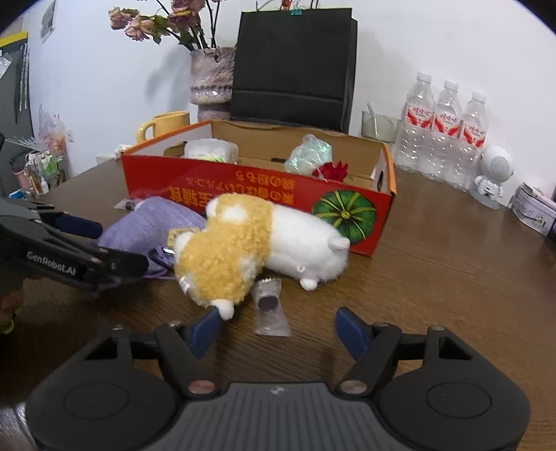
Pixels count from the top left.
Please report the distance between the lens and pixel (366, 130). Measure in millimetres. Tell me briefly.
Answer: The distance between the lens and pixel (366, 130) is 484 millimeters.
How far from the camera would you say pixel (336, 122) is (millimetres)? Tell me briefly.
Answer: Relative to the camera, pixel (336, 122) sits at a depth of 445 millimeters.
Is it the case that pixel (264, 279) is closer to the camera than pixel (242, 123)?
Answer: yes
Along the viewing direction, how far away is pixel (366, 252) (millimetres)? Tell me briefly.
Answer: From where the picture was taken, pixel (366, 252) is about 241 millimeters away.
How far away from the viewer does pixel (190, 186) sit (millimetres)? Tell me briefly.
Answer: Looking through the camera, pixel (190, 186) is about 261 millimeters away.
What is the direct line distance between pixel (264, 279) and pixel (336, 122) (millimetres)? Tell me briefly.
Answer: Pixel (336, 122) lies at a distance from pixel (264, 279) of about 373 millimeters.
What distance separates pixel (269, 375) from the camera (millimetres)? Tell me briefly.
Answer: The camera sees pixel (269, 375) at a depth of 147 millimeters.
